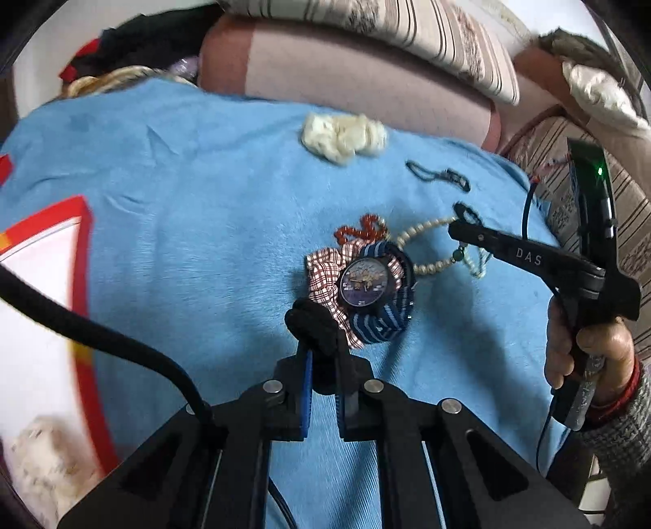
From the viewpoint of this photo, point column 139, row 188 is 0.185 meters away.
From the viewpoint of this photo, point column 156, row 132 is 0.221 meters away.
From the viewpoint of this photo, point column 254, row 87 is 0.361 meters away.
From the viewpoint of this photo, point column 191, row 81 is 0.342 meters away.
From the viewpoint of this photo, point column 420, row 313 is 0.200 meters away.
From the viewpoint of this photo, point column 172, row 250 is 0.166 meters away.
